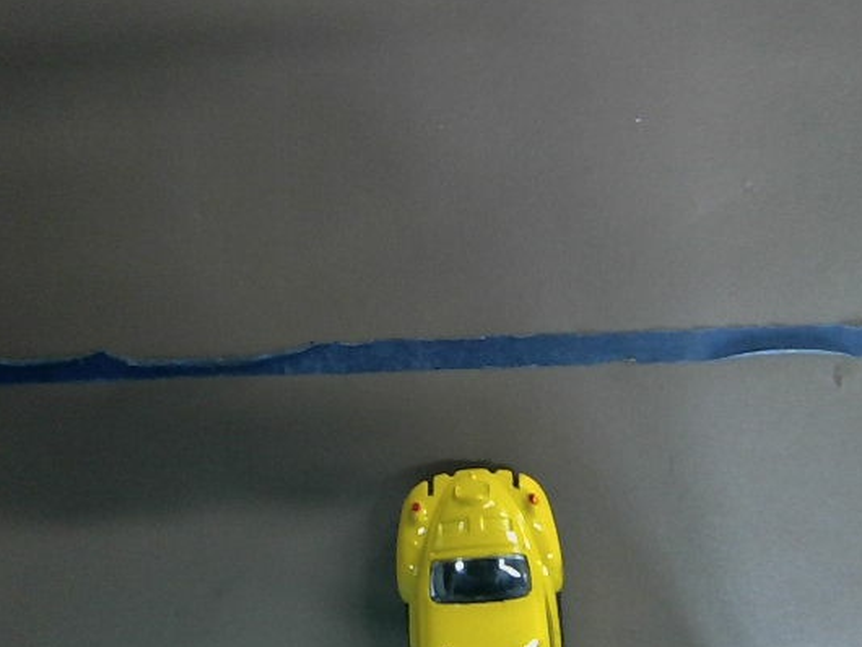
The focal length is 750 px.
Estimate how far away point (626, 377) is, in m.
0.223
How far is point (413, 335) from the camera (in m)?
0.223
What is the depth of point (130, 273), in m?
0.222
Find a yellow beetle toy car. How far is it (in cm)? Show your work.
Pixel: (477, 538)
Edges: (397, 582), (561, 579)
Apparent size = √((561 − 397)² + (582 − 579)²) = 164 px
Physical size ≈ 4.5 cm
Depth = focal length × physical size / apparent size = 750 × 4.5 / 164 = 20.6 cm
